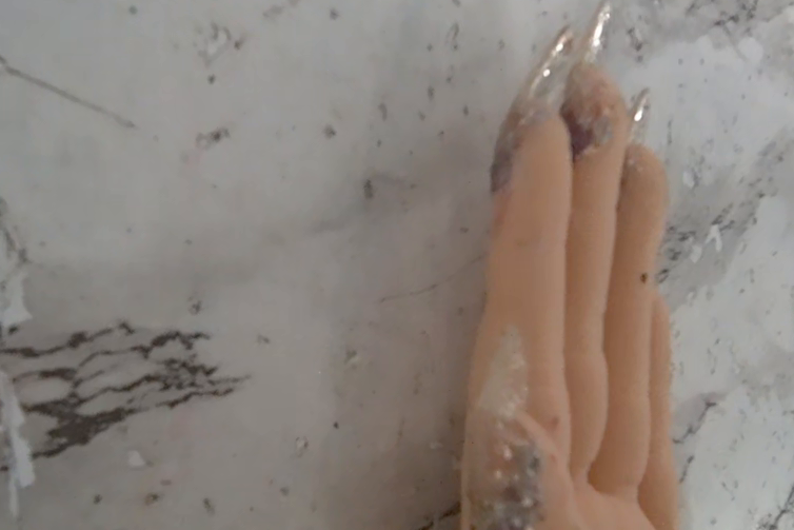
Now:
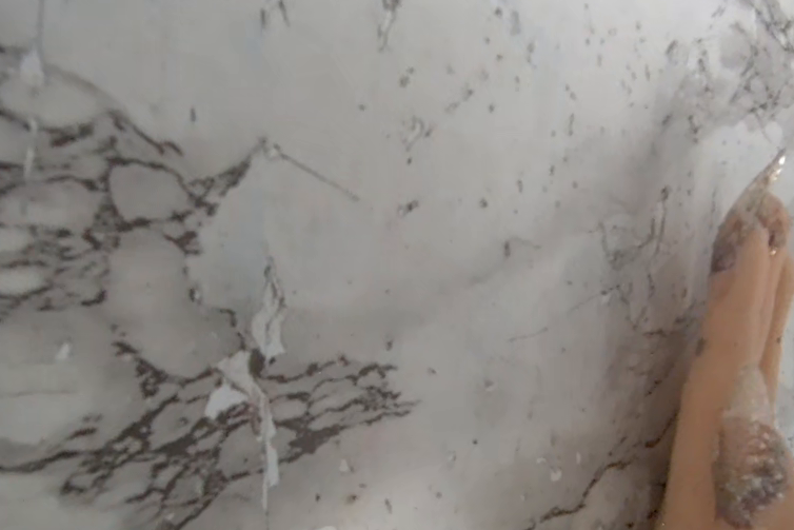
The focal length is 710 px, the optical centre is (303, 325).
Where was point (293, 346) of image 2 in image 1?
[44, 310]
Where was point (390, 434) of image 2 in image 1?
[204, 418]
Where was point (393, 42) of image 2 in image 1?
out of view
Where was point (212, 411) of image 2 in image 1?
out of view
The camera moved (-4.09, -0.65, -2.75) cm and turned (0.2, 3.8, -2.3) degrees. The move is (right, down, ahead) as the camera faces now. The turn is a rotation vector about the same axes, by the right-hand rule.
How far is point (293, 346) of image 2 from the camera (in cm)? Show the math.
Match in image 1: (44, 310)
Lens distortion: small
Corrected for the turn = (44, 310) rotated by (-0.2, -3.8, 2.3) degrees = (-10, 300)
Disparity in x = -10 - 293 = -303 px
Pixels from centre = -10 - 303 = -313 px
Depth = (focal length * move right - pixels from centre * move ahead) / disparity = (710 * (-4.09) - (-313) * (-2.75)) / (-303) = (-2903.9 - 860.75) / (-303) = -3764.65 / (-303) = 12.4 cm
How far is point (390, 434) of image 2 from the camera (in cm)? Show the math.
Match in image 1: (204, 418)
Lens distortion: small
Corrected for the turn = (204, 418) rotated by (-0.2, -3.8, 2.3) degrees = (152, 417)
Disparity in x = 152 - 390 = -238 px
Pixels from centre = 152 - 303 = -151 px
Depth = (focal length * move right - pixels from centre * move ahead) / disparity = (710 * (-4.09) - (-151) * (-2.75)) / (-238) = (-2903.9 - 415.25) / (-238) = -3319.15 / (-238) = 13.9 cm
